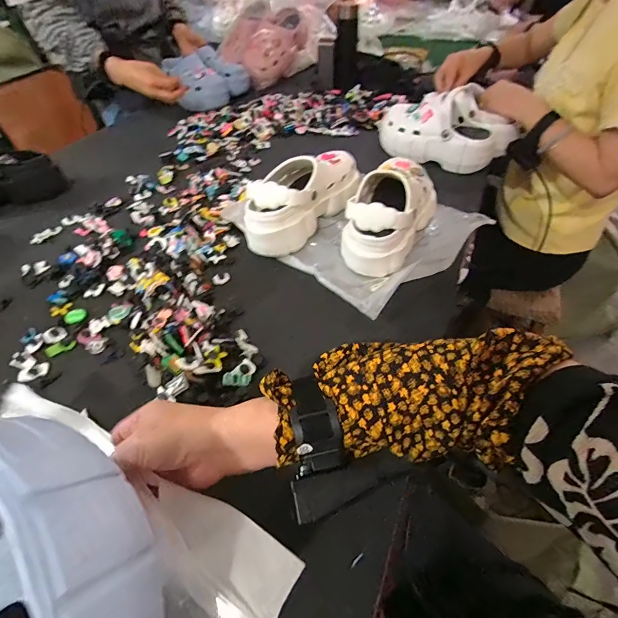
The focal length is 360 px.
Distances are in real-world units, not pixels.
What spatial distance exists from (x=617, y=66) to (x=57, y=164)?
1.04 m

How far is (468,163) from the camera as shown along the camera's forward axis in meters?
0.75

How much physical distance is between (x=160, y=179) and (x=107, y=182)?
0.539ft

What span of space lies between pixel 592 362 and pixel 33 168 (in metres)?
1.94

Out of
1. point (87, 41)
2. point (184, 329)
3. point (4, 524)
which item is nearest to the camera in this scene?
point (4, 524)

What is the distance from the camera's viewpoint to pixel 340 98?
1.09 m

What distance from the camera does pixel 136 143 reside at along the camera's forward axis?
0.90 m

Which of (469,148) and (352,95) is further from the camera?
(352,95)

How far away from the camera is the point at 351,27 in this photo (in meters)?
1.04

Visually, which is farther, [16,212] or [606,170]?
[16,212]

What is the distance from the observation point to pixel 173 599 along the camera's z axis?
217mm

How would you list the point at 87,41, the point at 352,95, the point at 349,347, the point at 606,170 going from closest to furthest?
the point at 349,347
the point at 606,170
the point at 87,41
the point at 352,95

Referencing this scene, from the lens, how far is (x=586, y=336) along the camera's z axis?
1.44 m

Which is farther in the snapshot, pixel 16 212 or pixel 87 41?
pixel 87 41

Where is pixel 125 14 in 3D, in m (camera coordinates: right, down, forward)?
(-0.511, -0.818, 0.997)

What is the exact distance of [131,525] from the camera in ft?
0.55

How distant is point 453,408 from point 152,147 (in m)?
0.96

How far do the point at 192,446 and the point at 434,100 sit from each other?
0.83 meters

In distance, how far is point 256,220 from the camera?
53.9 centimetres

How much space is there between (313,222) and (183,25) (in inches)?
42.44

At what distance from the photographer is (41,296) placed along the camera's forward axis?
53.0 cm

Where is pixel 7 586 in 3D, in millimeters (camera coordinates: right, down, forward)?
(-108, 99, 128)

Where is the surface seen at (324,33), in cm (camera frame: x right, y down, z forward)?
(5.8, -100.8, 131.0)
